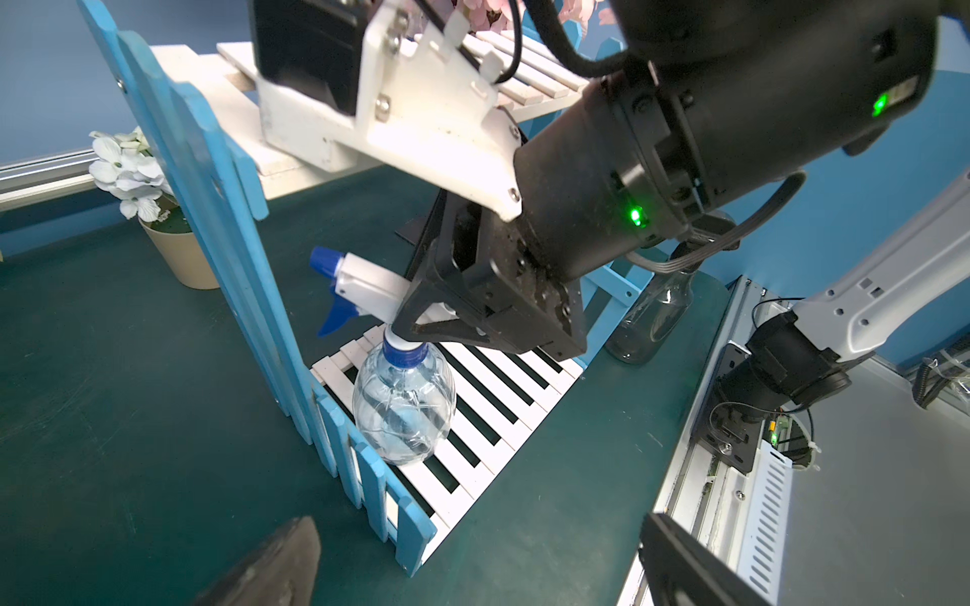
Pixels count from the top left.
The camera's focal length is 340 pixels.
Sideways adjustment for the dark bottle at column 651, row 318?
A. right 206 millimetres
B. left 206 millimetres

A

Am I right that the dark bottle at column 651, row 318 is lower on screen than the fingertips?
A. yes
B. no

B

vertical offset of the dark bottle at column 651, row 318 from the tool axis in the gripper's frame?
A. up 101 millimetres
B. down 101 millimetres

B

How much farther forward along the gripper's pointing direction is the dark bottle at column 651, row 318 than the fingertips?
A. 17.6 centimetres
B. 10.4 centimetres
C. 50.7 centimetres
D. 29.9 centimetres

D

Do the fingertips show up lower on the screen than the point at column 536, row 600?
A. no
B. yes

A

